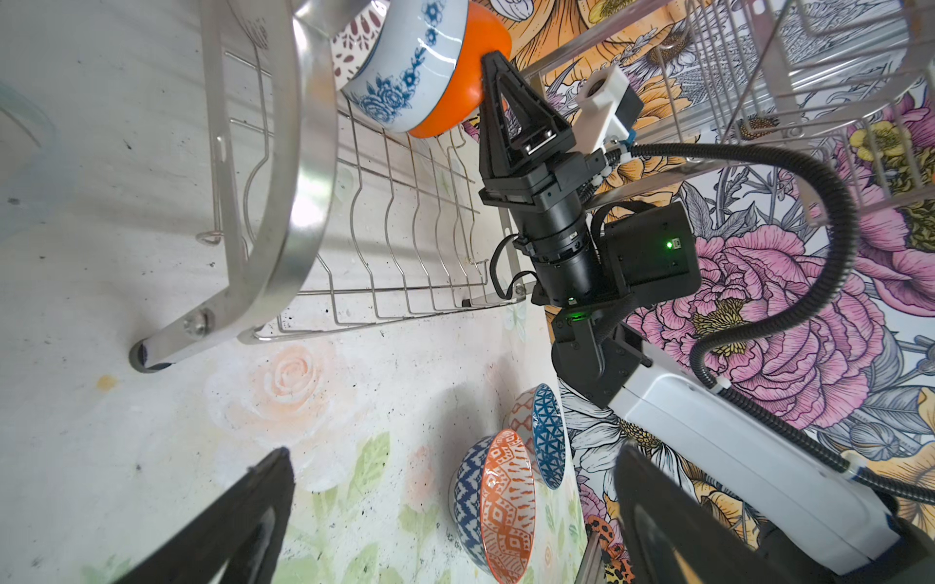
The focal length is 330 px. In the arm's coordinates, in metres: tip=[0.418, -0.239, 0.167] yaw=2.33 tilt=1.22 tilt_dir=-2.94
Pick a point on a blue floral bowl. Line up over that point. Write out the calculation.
Blue floral bowl: pixel (397, 86)
Where the gripper would land: (209, 465)
Error right in the picture ≈ 0.003 m
Error up in the picture ≈ 0.197 m
Picture right, in the arm's axes = (cos(yaw), sin(yaw)) = (cos(2.33), sin(2.33)) = (-0.688, 0.725)
Picture up, in the arm's axes = (-sin(yaw), cos(yaw)) = (-0.725, -0.688)
Move = error right × picture right + error up × picture up = 0.003 × (-0.688, 0.725) + 0.197 × (-0.725, -0.688) = (-0.145, -0.133) m
Target = tip + move = (0.418, -0.239) + (-0.145, -0.133) = (0.273, -0.372) m
Length of the move = √((-0.145)² + (-0.133)²) = 0.197 m
Lined up to begin with (within 0.02 m)? 0.197 ≥ 0.02, so no
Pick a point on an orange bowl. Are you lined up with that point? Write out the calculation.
Orange bowl: pixel (485, 33)
Where the gripper would land: (209, 465)
Error right in the picture ≈ 0.039 m
Error up in the picture ≈ 0.256 m
Picture right, in the arm's axes = (cos(yaw), sin(yaw)) = (cos(2.33), sin(2.33)) = (-0.688, 0.725)
Picture up, in the arm's axes = (-sin(yaw), cos(yaw)) = (-0.725, -0.688)
Move = error right × picture right + error up × picture up = 0.039 × (-0.688, 0.725) + 0.256 × (-0.725, -0.688) = (-0.212, -0.148) m
Target = tip + move = (0.418, -0.239) + (-0.212, -0.148) = (0.206, -0.387) m
Length of the move = √((-0.212)² + (-0.148)²) = 0.259 m
Lined up (within 0.02 m)? 0.259 ≥ 0.02, so no
